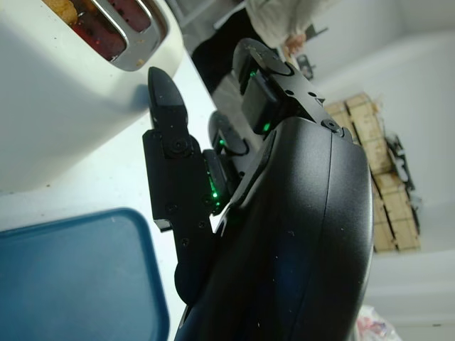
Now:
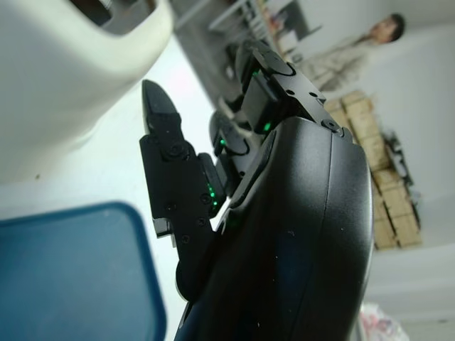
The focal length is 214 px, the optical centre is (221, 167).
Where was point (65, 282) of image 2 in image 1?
[74, 287]
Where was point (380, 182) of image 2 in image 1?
[381, 185]
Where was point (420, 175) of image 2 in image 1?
[421, 180]
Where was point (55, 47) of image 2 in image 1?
[79, 87]
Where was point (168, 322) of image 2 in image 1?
[170, 322]
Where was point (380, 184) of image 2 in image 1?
[381, 188]
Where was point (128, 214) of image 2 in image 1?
[134, 221]
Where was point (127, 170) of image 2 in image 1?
[133, 177]
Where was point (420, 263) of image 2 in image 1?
[418, 267]
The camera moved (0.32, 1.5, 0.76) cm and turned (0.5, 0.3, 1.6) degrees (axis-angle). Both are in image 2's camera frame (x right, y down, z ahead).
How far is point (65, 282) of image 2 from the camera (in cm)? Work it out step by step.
Same point in image 1: (74, 287)
Lens distortion: small
Without the rotation = (74, 287) rotated by (-0.5, -0.3, -1.6) degrees = (75, 294)
Disparity in y = 294 - 282 = 12 px
Pixels from centre = 294 - 167 = 127 px
Depth = (focal length · move down - pixels from centre · move ahead) / disparity = (214 · 1.5 - 127 · 0.76) / 12 = (321 - 96.52) / 12 = 224.48 / 12 = 18.7 cm
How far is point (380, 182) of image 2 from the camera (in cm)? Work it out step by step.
Same point in image 1: (381, 185)
Lens distortion: small
Without the rotation = (381, 185) rotated by (-0.5, -0.3, -1.6) degrees = (380, 182)
Disparity in x = 380 - 380 = 0 px, too small to triangulate
Depth ≈ 283.6 cm
